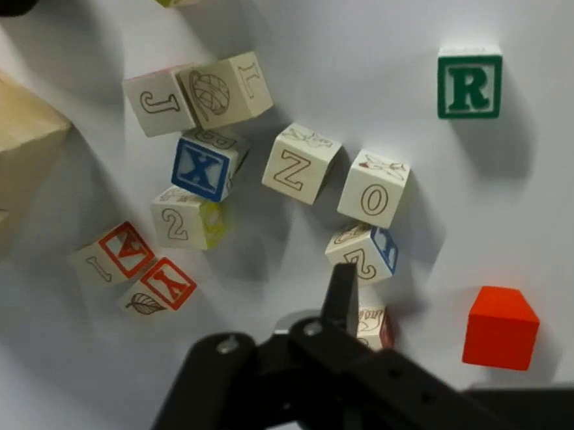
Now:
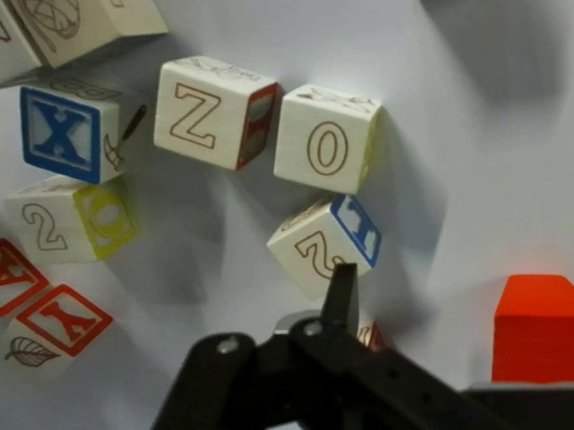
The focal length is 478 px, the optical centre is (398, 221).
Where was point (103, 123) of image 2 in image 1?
[230, 166]
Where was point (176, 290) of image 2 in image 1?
[247, 270]
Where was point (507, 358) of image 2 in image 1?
[473, 346]
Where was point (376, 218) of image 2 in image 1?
[396, 238]
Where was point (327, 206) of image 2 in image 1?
[368, 233]
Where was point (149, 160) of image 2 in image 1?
[243, 183]
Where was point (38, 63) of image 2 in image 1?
[194, 125]
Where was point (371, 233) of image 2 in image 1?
[392, 250]
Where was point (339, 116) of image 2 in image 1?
[384, 181]
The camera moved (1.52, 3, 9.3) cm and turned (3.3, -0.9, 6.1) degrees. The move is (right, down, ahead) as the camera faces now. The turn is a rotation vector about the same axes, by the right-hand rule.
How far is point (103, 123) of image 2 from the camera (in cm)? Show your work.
Match in image 1: (230, 166)
Lens distortion: small
Corrected for the turn = (230, 166) rotated by (-3.3, 0.9, -6.1) degrees = (236, 211)
Parallax in x = 236 - 103 = 133 px
Pixels from centre = 236 - 398 = -162 px
Depth = (focal length × move right - pixels from centre × move ahead) / parallax = (478 × 1.52 - (-162) × 9.3) / 133 = (726.56 - (-1506.6)) / 133 = 2233.16 / 133 = 16.8 cm
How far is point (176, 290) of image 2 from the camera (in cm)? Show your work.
Match in image 1: (247, 270)
Lens distortion: small
Corrected for the turn = (247, 270) rotated by (-3.3, 0.9, -6.1) degrees = (261, 313)
Parallax in x = 261 - 176 = 85 px
Pixels from centre = 261 - 398 = -137 px
Depth = (focal length × move right - pixels from centre × move ahead) / parallax = (478 × 1.52 - (-137) × 9.3) / 85 = (726.56 - (-1274.1)) / 85 = 2000.66 / 85 = 23.5 cm
